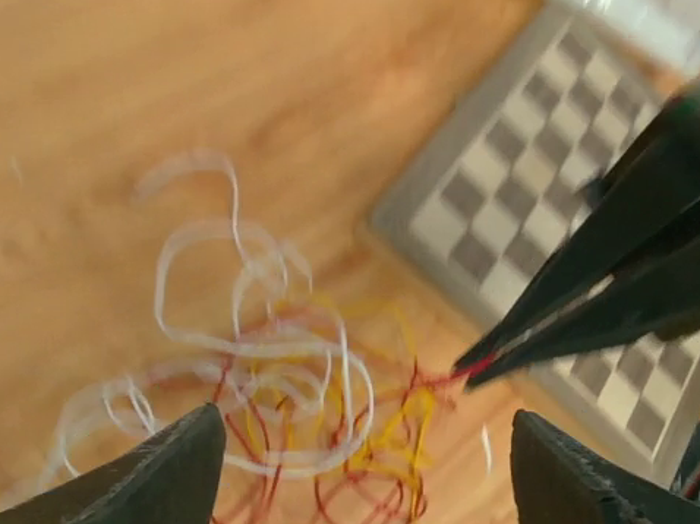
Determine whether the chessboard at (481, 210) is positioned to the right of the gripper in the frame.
Yes
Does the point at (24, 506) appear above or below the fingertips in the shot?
Below
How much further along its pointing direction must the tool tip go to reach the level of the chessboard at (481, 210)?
26.2 cm
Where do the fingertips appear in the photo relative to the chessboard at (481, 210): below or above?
Below
